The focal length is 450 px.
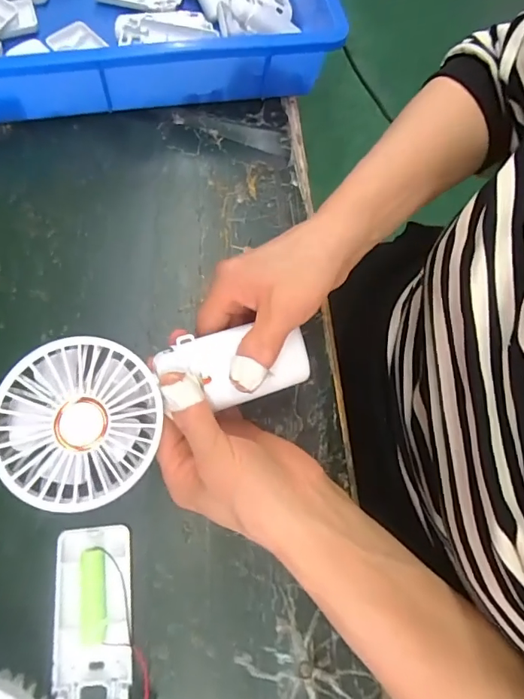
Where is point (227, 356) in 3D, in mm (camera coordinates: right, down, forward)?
(-22, 2, 270)

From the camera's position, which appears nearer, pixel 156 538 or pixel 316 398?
pixel 156 538

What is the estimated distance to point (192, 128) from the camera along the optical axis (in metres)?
0.408

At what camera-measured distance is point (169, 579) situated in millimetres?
314

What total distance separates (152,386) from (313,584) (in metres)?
0.128

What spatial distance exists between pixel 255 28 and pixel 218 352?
0.308 m

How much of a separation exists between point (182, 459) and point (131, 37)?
0.404 metres

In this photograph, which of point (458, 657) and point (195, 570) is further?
point (195, 570)

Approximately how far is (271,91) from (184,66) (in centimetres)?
9.9

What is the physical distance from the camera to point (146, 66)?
34.3cm

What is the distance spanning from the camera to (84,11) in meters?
0.436

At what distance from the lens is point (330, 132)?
1.188 m

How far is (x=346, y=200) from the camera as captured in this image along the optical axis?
0.883 feet

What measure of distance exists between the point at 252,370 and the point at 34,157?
30.8 centimetres

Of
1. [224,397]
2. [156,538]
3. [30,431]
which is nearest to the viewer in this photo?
[30,431]

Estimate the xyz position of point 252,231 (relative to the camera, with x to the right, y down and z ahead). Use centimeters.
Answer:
(-0.9, -10.5, 38.7)

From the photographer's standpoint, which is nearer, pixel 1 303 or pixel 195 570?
pixel 195 570

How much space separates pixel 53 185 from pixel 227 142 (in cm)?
16.7

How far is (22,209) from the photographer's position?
0.365m

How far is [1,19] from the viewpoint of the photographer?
38.9 centimetres

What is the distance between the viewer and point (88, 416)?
23.5 cm

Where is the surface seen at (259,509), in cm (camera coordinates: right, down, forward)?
(-0.3, 7.8, 25.0)

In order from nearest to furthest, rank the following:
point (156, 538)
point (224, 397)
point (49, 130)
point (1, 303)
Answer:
point (224, 397), point (156, 538), point (1, 303), point (49, 130)
